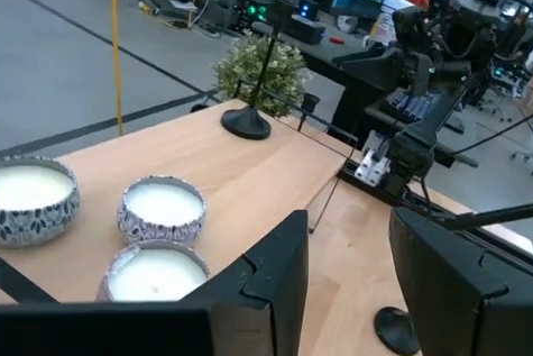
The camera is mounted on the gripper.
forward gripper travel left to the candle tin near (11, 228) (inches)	3.6
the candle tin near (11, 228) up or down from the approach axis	down
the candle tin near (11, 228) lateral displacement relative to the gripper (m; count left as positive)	0.193
